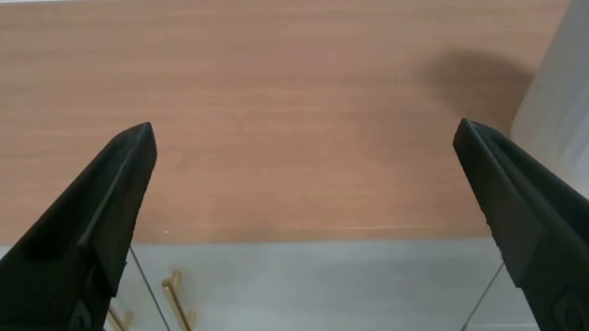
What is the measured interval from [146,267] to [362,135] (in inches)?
10.44

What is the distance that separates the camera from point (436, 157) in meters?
0.425

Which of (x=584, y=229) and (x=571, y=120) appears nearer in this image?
(x=584, y=229)

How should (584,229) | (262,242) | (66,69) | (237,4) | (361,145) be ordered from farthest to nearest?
(237,4)
(66,69)
(361,145)
(262,242)
(584,229)

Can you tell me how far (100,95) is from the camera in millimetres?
509

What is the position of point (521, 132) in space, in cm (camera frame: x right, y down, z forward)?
(24.1, -3.5, 42.7)

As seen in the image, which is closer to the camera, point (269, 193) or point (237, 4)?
point (269, 193)

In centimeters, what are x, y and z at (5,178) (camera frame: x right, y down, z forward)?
(-30.1, 1.4, 39.8)

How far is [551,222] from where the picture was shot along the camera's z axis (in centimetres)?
8.6

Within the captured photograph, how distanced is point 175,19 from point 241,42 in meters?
0.159

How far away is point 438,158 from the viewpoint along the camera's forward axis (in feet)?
1.388

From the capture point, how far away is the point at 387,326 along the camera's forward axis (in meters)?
0.524

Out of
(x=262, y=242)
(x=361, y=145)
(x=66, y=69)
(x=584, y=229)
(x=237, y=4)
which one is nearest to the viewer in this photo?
(x=584, y=229)

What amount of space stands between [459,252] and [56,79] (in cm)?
55.5

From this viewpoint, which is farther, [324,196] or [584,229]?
[324,196]

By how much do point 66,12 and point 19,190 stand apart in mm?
479

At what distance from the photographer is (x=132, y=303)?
1.434 feet

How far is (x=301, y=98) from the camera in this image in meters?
0.506

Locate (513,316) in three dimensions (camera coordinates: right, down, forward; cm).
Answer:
(27.9, 19.3, 52.0)

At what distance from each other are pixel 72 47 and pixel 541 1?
0.845 metres

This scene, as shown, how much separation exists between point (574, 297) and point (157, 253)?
1.089ft

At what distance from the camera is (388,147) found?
437 millimetres

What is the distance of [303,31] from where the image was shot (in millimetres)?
653
